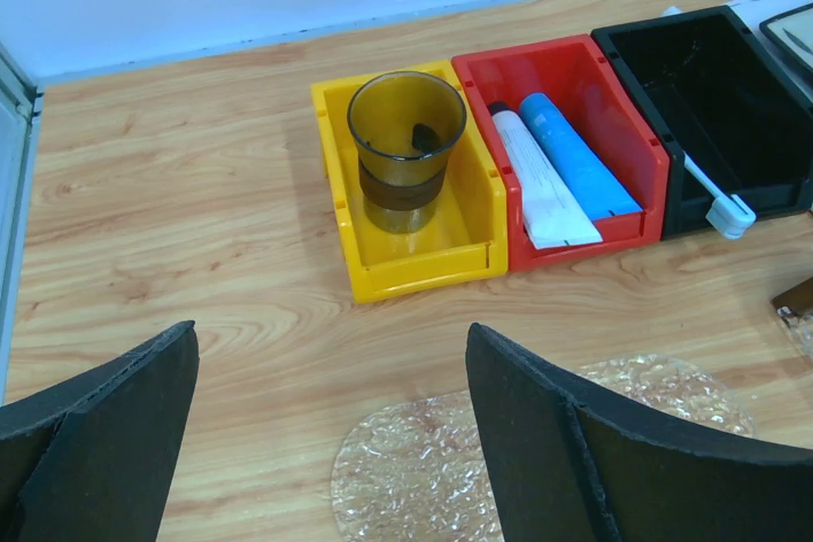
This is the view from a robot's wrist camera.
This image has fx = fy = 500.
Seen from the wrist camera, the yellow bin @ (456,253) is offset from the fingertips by nine centimetres right.
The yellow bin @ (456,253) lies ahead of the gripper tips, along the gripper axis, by seventeen centimetres.
